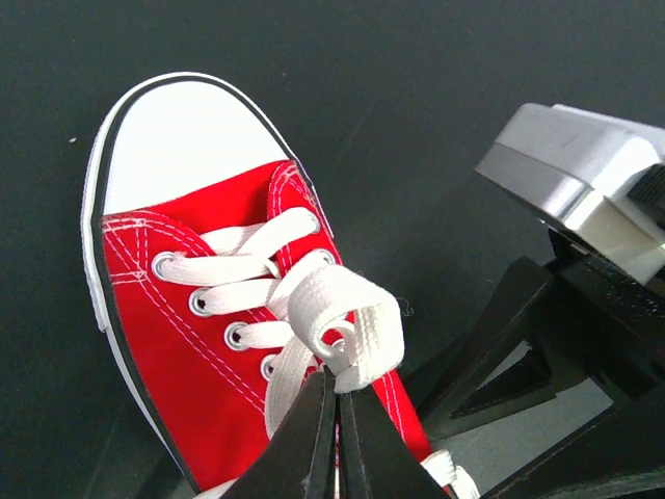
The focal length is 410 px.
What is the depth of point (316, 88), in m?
0.215
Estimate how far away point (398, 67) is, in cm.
23.9
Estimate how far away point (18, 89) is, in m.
0.163
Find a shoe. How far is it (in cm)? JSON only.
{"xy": [220, 283], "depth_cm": 13.1}
